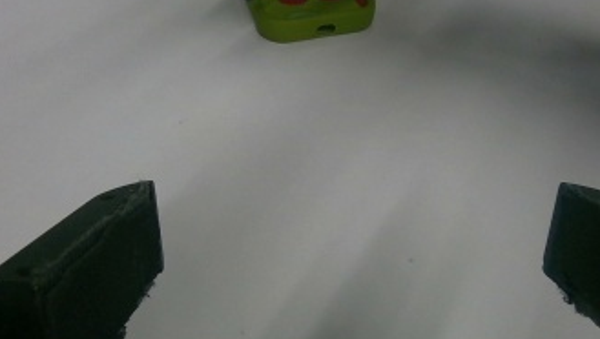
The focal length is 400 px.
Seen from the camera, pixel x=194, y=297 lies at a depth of 15 cm.
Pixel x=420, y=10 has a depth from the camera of 26 cm.
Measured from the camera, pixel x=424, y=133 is 20 cm away.
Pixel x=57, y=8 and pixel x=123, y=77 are 7 cm apart.
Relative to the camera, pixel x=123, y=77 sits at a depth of 21 cm.
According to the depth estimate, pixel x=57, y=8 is 24 cm from the camera.
